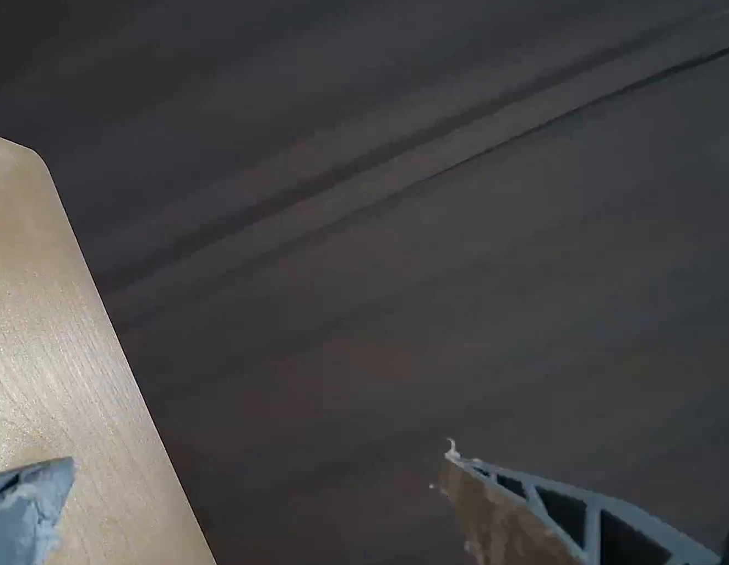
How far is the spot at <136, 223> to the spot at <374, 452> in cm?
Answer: about 62.6 cm
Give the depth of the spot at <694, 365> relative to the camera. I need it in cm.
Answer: about 99.7 cm
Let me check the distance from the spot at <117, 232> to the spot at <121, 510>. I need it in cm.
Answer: about 74.4 cm
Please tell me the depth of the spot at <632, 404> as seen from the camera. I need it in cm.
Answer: about 99.2 cm
